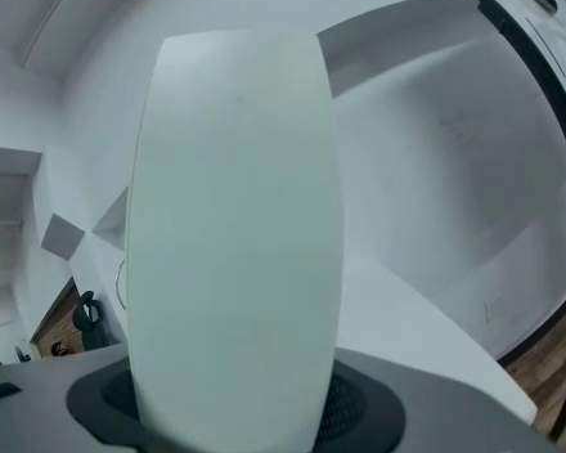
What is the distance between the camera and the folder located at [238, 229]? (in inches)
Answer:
Its depth is about 2.6 in.
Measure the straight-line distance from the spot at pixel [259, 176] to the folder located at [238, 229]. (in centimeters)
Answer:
Close to 2.0 cm.
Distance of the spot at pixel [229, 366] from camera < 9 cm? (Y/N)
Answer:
Y
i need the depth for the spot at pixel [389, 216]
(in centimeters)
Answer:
65.5 cm, roughly.
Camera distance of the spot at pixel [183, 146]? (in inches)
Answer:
The spot at pixel [183, 146] sits about 2.5 in away.
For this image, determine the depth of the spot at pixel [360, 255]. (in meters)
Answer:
Approximately 0.674 m.
